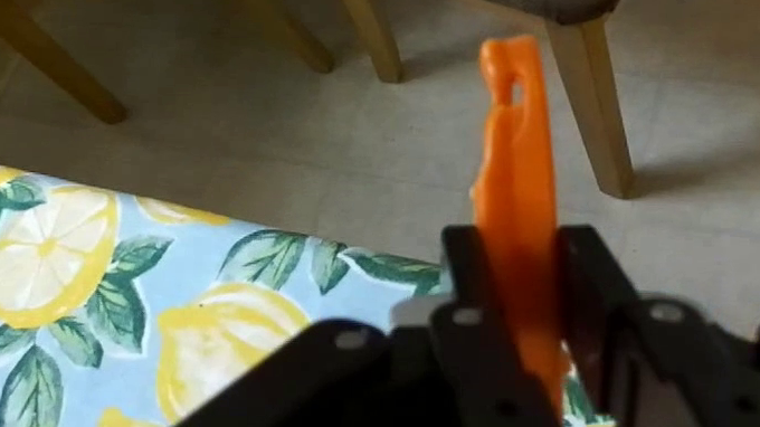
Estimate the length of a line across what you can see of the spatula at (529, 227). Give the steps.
True size ≈ 1.6 cm
Endpoints: (479, 231), (557, 225)
Size in the image = √((557 − 479)² + (231 − 225)²) = 78 px
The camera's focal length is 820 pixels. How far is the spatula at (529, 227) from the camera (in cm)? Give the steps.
Distance = focal length × true size / size in the image = 820 × 1.6 / 78 = 16.8 cm
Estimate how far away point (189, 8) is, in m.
1.57
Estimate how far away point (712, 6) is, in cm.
120.6
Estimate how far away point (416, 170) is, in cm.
125.0
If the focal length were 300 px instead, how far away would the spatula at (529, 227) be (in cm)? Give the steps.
Distance = focal length × true size / size in the image = 300 × 1.6 / 78 = 6.2 cm
